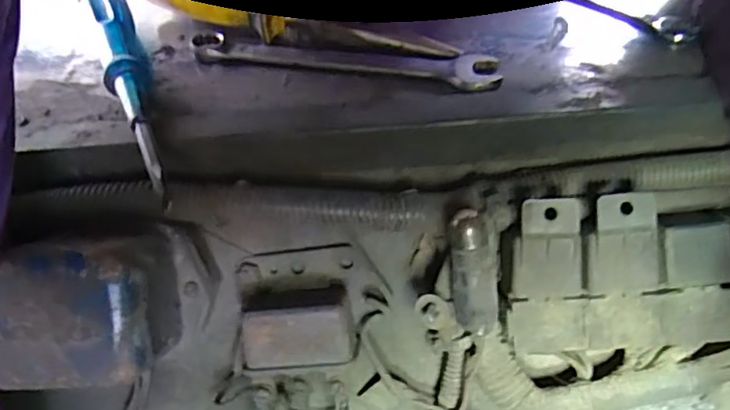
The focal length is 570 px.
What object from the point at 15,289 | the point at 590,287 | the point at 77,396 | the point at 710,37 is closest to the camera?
the point at 15,289

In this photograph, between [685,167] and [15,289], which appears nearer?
[15,289]

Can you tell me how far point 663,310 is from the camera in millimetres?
235

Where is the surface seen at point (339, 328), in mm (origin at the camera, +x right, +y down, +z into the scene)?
(-11, 54, 251)

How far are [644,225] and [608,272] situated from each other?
24 millimetres

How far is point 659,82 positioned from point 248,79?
7.99 inches

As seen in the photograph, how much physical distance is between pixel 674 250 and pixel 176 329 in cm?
21.3

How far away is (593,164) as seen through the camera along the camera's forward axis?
252mm

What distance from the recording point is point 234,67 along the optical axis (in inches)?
12.24

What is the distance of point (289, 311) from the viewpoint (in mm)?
254

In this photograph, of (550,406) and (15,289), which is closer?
(15,289)

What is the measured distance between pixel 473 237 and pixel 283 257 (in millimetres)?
98

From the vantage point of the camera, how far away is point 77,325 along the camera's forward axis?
0.698ft

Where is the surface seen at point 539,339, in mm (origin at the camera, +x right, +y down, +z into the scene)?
(73, 56, 240)

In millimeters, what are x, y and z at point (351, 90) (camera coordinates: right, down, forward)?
(-7, -58, 289)

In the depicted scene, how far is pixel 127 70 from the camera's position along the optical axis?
28.7 centimetres

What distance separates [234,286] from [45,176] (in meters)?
0.102

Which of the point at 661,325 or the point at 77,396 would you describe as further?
the point at 77,396

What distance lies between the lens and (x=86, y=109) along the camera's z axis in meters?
0.300

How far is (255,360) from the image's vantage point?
257 mm

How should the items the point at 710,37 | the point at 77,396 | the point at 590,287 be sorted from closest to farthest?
the point at 590,287 < the point at 710,37 < the point at 77,396

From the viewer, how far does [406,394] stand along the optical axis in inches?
10.42

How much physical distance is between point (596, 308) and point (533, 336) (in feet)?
0.092
